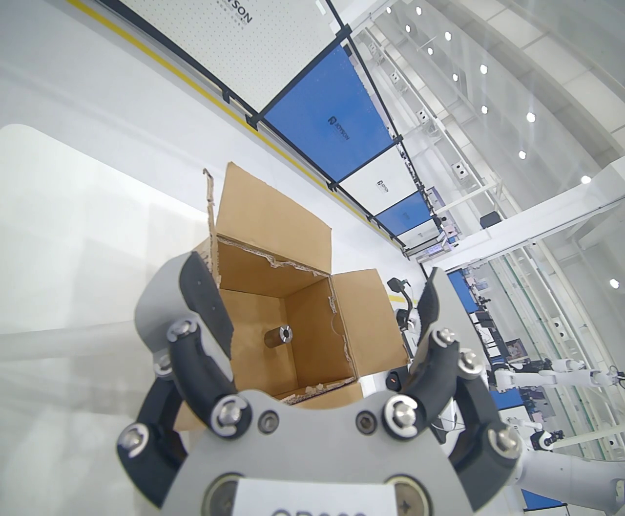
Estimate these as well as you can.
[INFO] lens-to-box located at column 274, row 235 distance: 0.42m
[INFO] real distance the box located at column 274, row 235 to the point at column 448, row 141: 6.21m
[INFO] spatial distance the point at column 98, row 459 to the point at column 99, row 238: 0.30m
